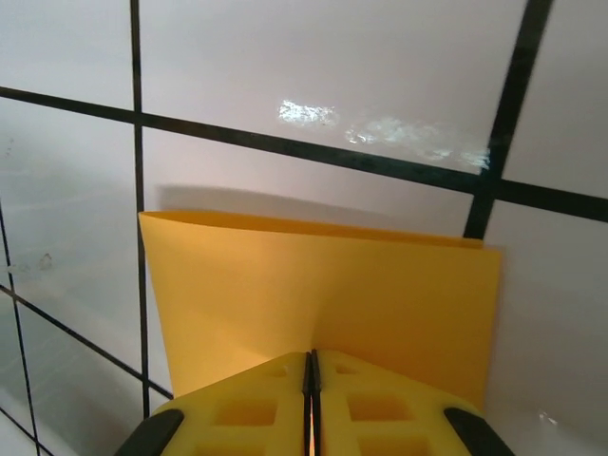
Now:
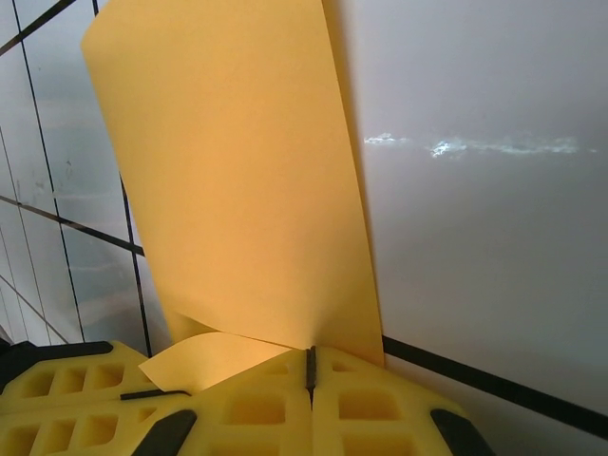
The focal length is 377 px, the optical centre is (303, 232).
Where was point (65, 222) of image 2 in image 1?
[25, 303]
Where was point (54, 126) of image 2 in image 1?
[27, 208]
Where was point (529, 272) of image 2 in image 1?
out of view
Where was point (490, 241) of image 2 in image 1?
out of view
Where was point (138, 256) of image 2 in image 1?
[152, 390]
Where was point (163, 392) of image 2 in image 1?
out of view
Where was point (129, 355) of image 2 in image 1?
out of view
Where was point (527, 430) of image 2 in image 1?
out of view
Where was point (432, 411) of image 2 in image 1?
on the gripper
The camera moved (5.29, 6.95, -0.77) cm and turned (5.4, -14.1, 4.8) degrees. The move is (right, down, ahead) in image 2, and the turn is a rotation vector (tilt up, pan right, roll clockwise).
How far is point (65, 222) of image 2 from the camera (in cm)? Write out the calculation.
Same point in image 1: (25, 303)
Lens distortion: small
Corrected for the turn = (25, 303) rotated by (-5.4, 14.1, -4.8) degrees = (151, 346)
Shift in y = 346 − 222 = 124 px
Pixels from centre = 346 − 232 = 114 px
Depth = (focal length × move down − pixels from centre × move ahead) / shift = (377 × 6.95 − 114 × (-0.77)) / 124 = (2620.15 − (-87.78)) / 124 = 2707.93 / 124 = 21.8 cm
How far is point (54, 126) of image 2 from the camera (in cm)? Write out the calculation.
Same point in image 1: (27, 208)
Lens distortion: small
Corrected for the turn = (27, 208) rotated by (-5.4, 14.1, -4.8) degrees = (150, 261)
Shift in y = 261 − 126 = 135 px
Pixels from centre = 261 − 232 = 29 px
Depth = (focal length × move down − pixels from centre × move ahead) / shift = (377 × 6.95 − 29 × (-0.77)) / 135 = (2620.15 − (-22.33)) / 135 = 2642.48 / 135 = 19.6 cm
